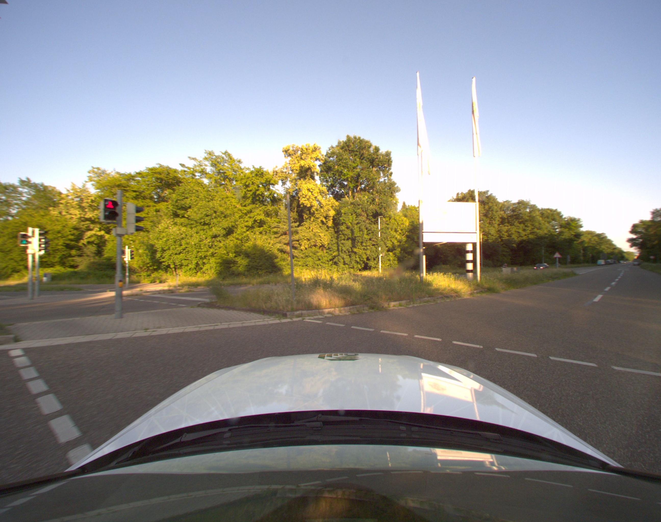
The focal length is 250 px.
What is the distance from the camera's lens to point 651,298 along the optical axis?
418 inches

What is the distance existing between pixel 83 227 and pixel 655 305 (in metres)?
55.9

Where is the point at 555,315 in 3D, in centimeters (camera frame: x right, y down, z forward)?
(629, 158, 705)

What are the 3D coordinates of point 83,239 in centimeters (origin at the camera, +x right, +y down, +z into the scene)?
(-3563, -279, 3494)

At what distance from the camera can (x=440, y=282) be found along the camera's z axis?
12386 millimetres

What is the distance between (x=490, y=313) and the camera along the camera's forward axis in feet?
23.6

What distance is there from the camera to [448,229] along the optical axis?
13018 millimetres

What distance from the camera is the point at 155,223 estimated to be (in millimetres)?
27339

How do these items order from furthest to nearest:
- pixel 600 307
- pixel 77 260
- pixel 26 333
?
pixel 77 260 > pixel 600 307 > pixel 26 333

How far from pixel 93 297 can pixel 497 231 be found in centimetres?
8010

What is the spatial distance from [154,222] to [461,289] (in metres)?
30.5

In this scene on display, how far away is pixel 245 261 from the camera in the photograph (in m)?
28.1

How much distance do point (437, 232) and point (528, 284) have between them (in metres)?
7.29

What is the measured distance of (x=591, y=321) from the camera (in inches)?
253

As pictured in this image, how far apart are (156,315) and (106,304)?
16.2 feet

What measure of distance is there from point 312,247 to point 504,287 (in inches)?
1031

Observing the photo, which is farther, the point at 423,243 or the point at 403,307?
the point at 423,243

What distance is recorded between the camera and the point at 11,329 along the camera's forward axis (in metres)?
5.51

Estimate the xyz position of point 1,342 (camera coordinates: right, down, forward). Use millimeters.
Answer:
(-6283, 1551, 4657)

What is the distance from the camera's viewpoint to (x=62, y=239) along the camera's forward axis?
31.9 meters

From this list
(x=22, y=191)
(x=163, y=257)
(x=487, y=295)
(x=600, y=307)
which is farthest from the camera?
(x=22, y=191)

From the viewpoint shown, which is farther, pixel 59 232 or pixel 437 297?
pixel 59 232

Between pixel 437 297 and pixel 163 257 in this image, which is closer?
pixel 437 297
